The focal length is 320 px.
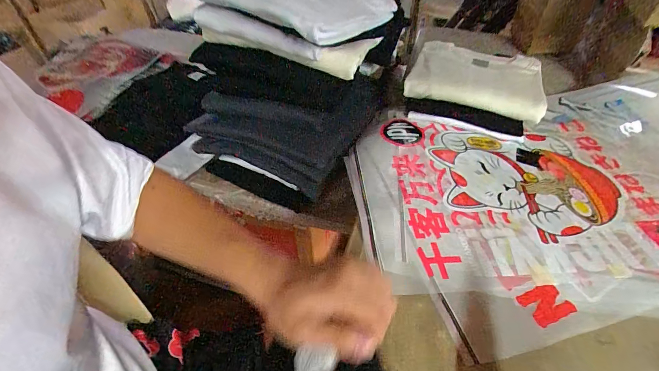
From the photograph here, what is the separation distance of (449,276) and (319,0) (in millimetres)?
365

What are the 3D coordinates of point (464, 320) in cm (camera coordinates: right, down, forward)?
(13.4, 13.4, 31.6)

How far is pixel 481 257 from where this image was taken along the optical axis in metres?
0.37

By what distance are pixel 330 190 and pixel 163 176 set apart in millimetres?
250

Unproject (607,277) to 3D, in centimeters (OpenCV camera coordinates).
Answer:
(30.7, 10.2, 35.2)

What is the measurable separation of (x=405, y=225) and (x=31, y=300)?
345mm

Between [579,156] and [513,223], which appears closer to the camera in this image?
[513,223]

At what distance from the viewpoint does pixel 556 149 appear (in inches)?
20.34

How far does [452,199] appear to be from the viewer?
16.85 inches

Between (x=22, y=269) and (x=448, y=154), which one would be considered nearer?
(x=22, y=269)

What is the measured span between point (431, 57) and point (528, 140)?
217mm

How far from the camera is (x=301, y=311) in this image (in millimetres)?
257

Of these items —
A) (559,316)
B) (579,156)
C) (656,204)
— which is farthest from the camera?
(579,156)

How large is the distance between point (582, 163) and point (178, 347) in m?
0.66

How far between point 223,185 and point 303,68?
268 mm

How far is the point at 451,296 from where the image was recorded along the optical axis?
334 mm

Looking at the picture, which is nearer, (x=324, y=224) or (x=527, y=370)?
(x=527, y=370)

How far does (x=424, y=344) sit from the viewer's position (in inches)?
11.65

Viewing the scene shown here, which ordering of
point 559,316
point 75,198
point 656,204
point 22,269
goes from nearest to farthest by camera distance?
1. point 22,269
2. point 75,198
3. point 559,316
4. point 656,204

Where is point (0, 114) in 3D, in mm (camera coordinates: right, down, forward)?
(-214, -46, 208)

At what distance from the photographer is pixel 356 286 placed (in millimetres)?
266

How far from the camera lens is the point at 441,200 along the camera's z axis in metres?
0.43

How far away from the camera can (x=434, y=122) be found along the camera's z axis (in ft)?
1.81
